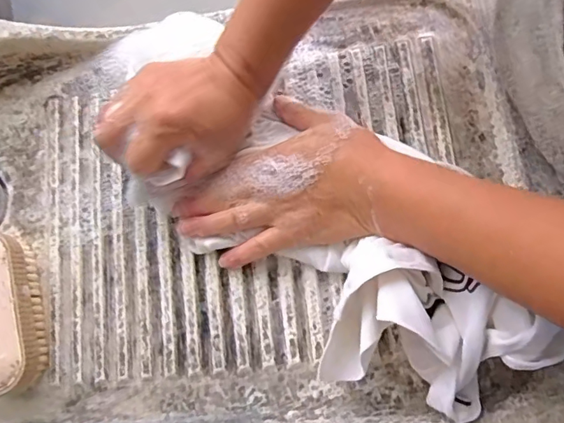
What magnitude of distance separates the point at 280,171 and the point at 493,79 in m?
0.177

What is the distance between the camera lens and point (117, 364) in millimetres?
377

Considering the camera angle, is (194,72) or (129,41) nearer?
(194,72)

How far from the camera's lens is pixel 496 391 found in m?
0.334

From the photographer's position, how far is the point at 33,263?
407 millimetres

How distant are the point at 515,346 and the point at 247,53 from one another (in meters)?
0.251

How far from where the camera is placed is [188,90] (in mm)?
332

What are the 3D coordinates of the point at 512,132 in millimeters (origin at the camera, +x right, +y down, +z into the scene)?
(167, -57, 356)

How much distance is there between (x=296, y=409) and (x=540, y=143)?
253 mm

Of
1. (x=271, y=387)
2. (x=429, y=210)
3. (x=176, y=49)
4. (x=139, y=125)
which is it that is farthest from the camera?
(x=176, y=49)

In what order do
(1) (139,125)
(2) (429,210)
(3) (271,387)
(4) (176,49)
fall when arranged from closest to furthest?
(2) (429,210), (1) (139,125), (3) (271,387), (4) (176,49)

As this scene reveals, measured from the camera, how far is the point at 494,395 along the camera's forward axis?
33.2 centimetres

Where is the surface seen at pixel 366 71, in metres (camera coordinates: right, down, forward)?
(0.068, -0.113, 0.394)

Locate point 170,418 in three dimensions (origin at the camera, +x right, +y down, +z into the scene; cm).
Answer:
(-8.4, 15.5, 36.5)

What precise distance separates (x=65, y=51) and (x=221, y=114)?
194 millimetres

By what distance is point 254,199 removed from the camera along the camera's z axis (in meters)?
0.350

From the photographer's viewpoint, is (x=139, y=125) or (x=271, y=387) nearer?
(x=139, y=125)

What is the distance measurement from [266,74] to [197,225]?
0.121 metres

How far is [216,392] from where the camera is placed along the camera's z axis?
1.197ft

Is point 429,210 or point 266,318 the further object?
point 266,318

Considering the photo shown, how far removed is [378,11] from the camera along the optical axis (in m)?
0.404

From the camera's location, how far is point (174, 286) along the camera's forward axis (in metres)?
0.383
